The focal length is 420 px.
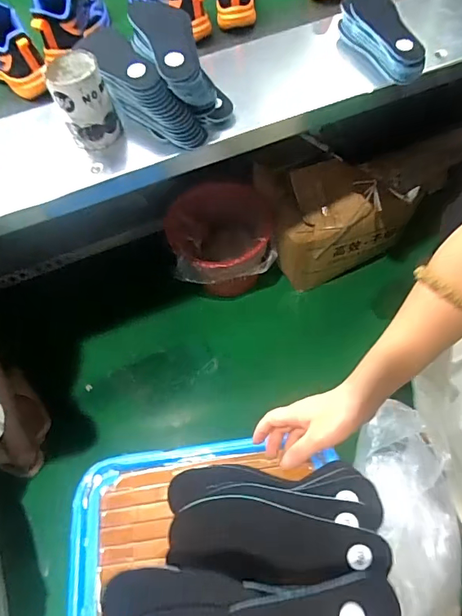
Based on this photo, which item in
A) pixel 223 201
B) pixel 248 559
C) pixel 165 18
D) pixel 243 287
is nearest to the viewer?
pixel 248 559

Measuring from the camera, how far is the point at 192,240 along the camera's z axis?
129.6cm

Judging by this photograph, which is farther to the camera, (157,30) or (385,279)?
(385,279)

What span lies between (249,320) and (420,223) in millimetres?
592

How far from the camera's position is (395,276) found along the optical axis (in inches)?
51.83

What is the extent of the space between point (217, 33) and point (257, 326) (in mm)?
759

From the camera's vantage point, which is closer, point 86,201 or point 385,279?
point 86,201

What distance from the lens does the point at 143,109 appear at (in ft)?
2.312

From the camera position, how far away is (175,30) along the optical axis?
2.520 ft

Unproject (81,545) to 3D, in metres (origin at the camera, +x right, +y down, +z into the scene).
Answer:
(-0.201, 0.322, 0.574)

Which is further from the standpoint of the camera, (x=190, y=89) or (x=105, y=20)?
(x=105, y=20)

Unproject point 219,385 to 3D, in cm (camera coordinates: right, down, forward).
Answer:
(-3.1, 22.3, 120.9)

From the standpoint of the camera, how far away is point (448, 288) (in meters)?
0.350

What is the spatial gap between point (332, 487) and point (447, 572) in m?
0.342

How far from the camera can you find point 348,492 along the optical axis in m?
0.508

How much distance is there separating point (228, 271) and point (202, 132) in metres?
0.468

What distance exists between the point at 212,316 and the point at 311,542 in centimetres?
87.8

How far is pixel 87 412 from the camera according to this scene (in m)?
1.253

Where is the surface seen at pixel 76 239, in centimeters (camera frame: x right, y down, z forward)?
(-46.1, -20.4, 129.1)

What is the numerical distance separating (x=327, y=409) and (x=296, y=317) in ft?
3.040

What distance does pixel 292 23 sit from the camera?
0.889 metres

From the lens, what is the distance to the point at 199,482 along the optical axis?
21.26 inches

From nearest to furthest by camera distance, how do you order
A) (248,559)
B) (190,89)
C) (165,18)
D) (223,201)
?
(248,559)
(190,89)
(165,18)
(223,201)
